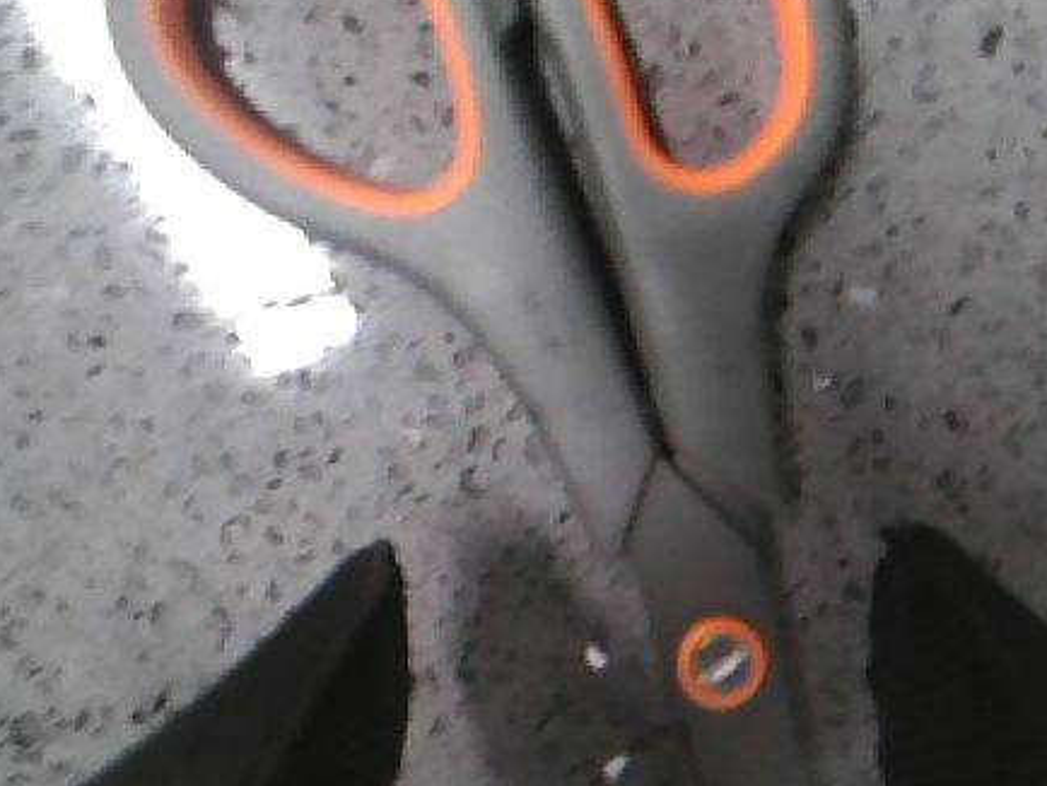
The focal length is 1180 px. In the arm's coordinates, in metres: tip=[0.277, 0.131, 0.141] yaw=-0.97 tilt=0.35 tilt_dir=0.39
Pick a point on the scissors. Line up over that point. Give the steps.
Scissors: pixel (551, 220)
Going straight down, the gripper lands at: (644, 574)
Gap right in the image ~ -0.009 m
Gap up in the image ~ 0.041 m
Image right, in the arm's axes = (cos(yaw), sin(yaw)) = (cos(-0.97), sin(-0.97)) = (0.565, -0.825)
Image up, in the arm's axes = (-sin(yaw), cos(yaw)) = (0.825, 0.565)
Move = gap right * image right + gap up * image up = -0.009 * (0.565, -0.825) + 0.041 * (0.825, 0.565) = (0.029, 0.031) m
Target = tip + move = (0.277, 0.131) + (0.029, 0.031) = (0.306, 0.162) m
Length of the move = sqrt(0.029**2 + 0.031**2) = 0.042 m
Lined up already (within 0.02 m)? 0.042 >= 0.02, so no
